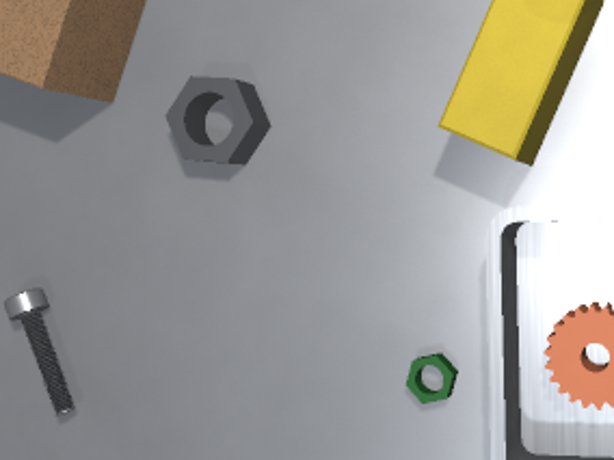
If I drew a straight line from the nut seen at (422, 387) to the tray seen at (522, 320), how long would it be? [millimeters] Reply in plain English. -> The tray seen at (522, 320) lies at a distance from the nut seen at (422, 387) of about 54 mm.
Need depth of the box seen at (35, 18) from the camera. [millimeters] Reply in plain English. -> The box seen at (35, 18) appears at a camera distance of 444 mm.
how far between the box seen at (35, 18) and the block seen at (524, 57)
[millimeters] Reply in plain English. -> distance from the box seen at (35, 18) to the block seen at (524, 57) is roughly 217 mm
